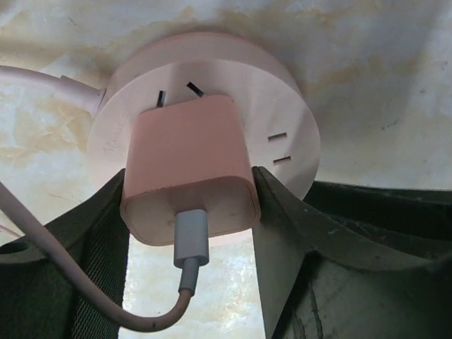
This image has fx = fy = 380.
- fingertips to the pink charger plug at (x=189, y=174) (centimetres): 3
